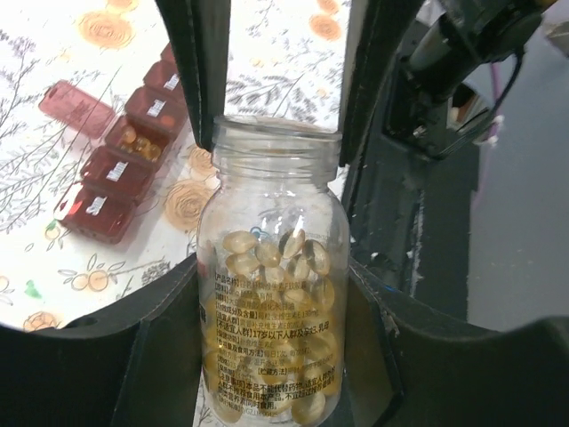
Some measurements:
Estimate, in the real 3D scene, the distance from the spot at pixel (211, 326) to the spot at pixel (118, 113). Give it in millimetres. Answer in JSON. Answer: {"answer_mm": 213}
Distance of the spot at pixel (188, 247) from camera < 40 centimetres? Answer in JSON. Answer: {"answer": true}
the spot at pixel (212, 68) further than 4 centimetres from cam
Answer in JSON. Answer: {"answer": true}
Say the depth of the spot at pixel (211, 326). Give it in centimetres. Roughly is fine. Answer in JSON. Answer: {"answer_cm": 11}
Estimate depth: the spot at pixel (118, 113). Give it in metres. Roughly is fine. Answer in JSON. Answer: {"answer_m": 0.26}
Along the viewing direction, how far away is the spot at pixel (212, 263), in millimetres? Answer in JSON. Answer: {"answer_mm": 104}
